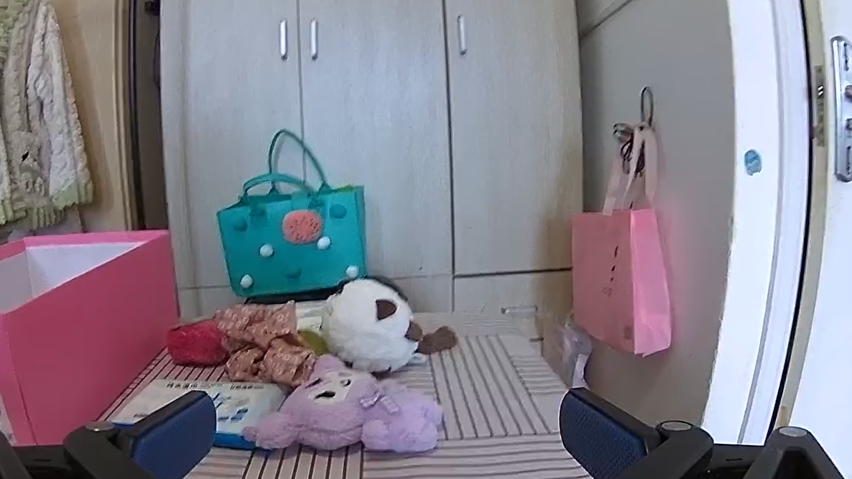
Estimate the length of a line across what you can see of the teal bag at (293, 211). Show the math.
Actual size ≈ 29.6 cm
Opposite edges: (217, 216), (364, 207)
Apparent size = √((364 − 217)² + (216 − 207)²) = 147 px
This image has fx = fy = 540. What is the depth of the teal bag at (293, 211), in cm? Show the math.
Distance from the camera = focal length × actual size ÷ apparent size = 540 × 29.6 ÷ 147 = 108.7 cm
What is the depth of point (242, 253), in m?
1.059
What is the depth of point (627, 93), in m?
1.001
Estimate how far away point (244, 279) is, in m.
1.077
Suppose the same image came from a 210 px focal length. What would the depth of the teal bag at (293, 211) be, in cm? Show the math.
Distance from the camera = focal length × actual size ÷ apparent size = 210 × 29.6 ÷ 147 = 42.3 cm
